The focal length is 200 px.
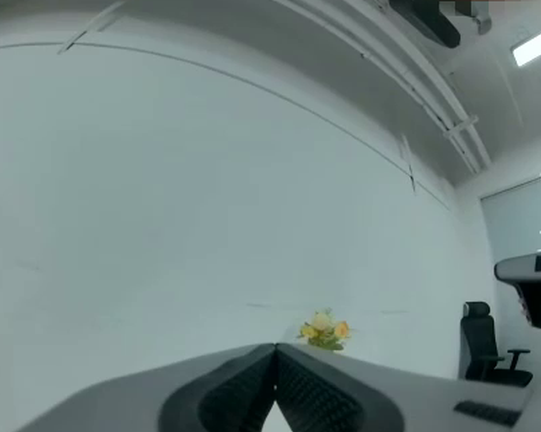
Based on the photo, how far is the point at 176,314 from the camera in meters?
0.495

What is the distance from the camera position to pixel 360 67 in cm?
155.0

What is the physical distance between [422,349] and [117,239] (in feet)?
5.343

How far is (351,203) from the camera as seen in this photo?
37.43 inches

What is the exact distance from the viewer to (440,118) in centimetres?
134.0

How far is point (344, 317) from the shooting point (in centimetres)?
73.6

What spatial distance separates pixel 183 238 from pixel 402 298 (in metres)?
1.109

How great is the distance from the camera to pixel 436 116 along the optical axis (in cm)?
133.0

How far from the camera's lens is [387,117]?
1584mm

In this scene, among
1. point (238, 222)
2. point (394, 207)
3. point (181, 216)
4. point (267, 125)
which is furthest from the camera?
point (394, 207)

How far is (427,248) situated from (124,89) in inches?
74.18

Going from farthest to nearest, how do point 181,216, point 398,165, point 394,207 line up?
point 398,165, point 394,207, point 181,216

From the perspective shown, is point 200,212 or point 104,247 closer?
point 104,247

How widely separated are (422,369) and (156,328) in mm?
1493

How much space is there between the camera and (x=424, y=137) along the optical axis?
1914 millimetres

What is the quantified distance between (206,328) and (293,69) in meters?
1.450

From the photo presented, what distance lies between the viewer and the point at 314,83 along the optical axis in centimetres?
121.4

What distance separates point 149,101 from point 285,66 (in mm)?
860

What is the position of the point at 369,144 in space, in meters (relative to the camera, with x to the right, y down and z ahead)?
(0.629, -0.474, 1.216)

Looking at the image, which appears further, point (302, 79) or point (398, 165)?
point (398, 165)

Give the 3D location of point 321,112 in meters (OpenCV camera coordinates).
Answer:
(0.281, -0.588, 1.082)

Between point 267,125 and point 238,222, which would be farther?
point 267,125

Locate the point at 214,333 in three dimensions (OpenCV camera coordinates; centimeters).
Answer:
(-16.9, 34.3, 52.1)
